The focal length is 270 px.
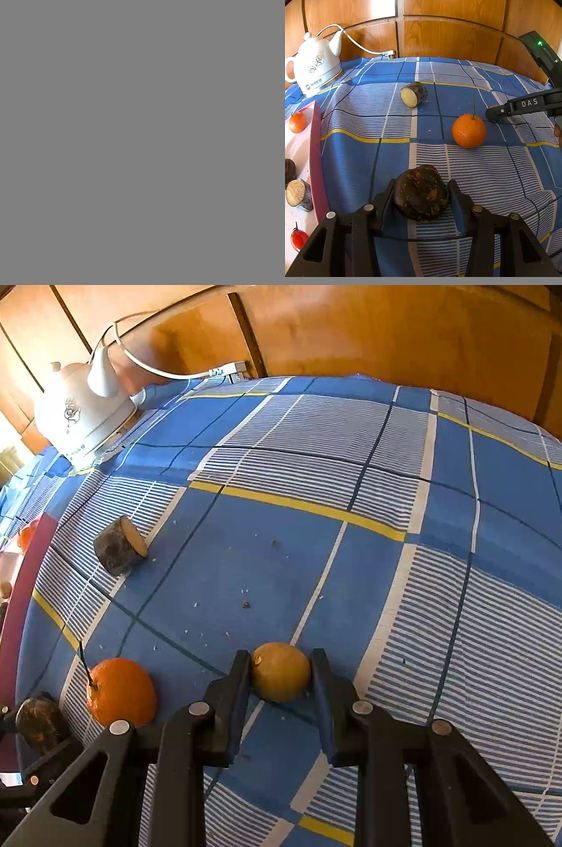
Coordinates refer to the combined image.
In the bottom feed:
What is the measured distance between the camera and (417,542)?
0.438 feet

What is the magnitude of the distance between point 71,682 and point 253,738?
5.67 inches

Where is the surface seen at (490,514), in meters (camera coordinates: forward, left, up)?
(0.130, -0.135, 0.036)

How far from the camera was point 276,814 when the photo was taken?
8.1 cm

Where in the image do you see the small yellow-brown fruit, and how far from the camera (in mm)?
(281, 670), 102 mm

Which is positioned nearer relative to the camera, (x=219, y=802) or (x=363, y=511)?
(x=219, y=802)

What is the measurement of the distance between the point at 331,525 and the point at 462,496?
9.2 cm

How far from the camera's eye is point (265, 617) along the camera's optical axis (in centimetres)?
13.5

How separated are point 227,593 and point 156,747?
0.096 metres

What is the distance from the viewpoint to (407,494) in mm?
150

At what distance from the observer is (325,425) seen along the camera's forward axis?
20.3 centimetres

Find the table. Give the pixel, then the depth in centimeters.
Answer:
[372, 561], 13.6 centimeters

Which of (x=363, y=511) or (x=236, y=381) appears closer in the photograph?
(x=363, y=511)

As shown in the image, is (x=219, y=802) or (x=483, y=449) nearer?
(x=219, y=802)

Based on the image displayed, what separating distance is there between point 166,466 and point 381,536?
20.3cm

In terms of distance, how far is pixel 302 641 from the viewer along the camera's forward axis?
125 millimetres

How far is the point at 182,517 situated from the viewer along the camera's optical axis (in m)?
0.186

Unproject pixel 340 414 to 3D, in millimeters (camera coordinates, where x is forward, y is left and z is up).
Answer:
(208, -54, 138)

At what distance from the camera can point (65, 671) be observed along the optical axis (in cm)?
14.0

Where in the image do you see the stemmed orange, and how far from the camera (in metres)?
(121, 691), 0.100 metres
